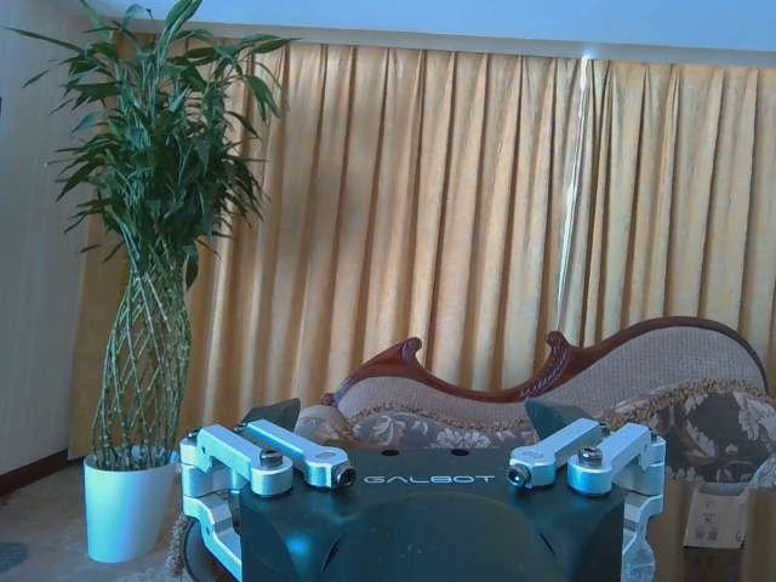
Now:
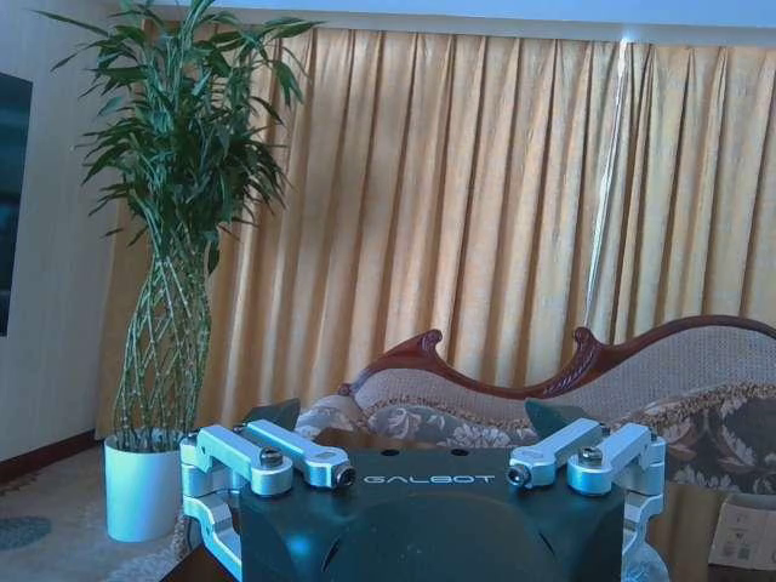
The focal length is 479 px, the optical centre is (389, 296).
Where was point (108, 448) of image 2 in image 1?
[88, 467]
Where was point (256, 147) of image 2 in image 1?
[233, 161]
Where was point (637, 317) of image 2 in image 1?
[604, 320]
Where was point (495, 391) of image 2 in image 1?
[475, 395]
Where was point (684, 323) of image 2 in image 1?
[648, 324]
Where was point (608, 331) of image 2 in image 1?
[578, 334]
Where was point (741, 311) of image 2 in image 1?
[699, 311]
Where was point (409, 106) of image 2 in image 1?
[382, 118]
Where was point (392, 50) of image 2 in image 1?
[364, 64]
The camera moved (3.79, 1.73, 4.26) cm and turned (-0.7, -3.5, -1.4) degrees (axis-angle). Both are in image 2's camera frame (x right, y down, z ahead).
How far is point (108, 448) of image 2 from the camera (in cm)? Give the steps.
Match in image 1: (88, 467)
Lens distortion: small
Corrected for the turn = (88, 467) rotated by (0.7, 3.5, 1.4) degrees = (125, 448)
Shift in x = 125 − 108 = 17 px
Pixels from centre = 125 − 389 = -264 px
Depth = (focal length × move right − pixels from centre × move ahead) ÷ shift = (479 × 3.79 − (-264) × 4.26) ÷ 17 = (1815.41 − (-1124.64)) ÷ 17 = 2940.05 ÷ 17 = 172.9 cm
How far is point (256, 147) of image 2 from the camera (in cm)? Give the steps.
Match in image 1: (233, 161)
Lens distortion: small
Corrected for the turn = (233, 161) rotated by (0.7, 3.5, 1.4) degrees = (268, 154)
Shift in x = 268 − 256 = 12 px
Pixels from centre = 268 − 389 = -121 px
Depth = (focal length × move right − pixels from centre × move ahead) ÷ shift = (479 × 3.79 − (-121) × 4.26) ÷ 12 = (1815.41 − (-515.46)) ÷ 12 = 2330.87 ÷ 12 = 194.2 cm
